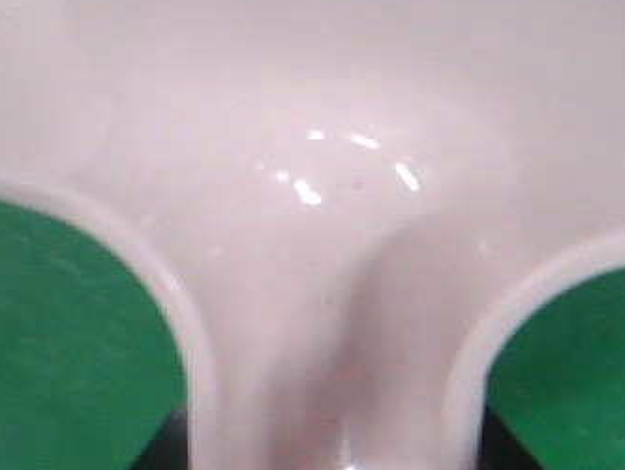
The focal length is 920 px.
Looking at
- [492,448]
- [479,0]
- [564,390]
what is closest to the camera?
[492,448]

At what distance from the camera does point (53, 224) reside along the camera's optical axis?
185 mm

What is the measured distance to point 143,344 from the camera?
0.642 feet

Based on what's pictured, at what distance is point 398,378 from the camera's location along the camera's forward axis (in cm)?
10.5

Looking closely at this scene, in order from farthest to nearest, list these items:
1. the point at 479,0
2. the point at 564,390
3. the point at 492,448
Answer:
the point at 564,390 > the point at 479,0 > the point at 492,448

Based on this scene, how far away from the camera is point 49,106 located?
117mm

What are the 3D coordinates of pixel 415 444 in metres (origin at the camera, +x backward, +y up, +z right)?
(-0.108, -0.024, 0.012)

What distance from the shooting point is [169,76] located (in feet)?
0.392

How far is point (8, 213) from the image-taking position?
7.46 inches

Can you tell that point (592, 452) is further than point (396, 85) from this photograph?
Yes

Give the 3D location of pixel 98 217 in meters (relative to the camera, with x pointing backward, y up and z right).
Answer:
(-0.117, 0.002, -0.027)

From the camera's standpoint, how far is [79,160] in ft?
0.384

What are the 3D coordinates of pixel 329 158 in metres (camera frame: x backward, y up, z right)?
(-0.115, 0.009, 0.002)

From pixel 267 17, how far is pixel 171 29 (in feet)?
0.043

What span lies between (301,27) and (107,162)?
0.032 m

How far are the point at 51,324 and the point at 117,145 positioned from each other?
9.2 cm

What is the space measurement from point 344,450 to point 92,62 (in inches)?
2.30

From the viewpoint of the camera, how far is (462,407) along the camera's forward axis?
4.06 inches

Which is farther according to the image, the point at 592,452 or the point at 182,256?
the point at 592,452

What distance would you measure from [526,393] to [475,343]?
8.8 centimetres

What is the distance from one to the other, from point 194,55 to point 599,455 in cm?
12.8

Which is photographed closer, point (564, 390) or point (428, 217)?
point (428, 217)

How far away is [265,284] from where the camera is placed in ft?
0.356
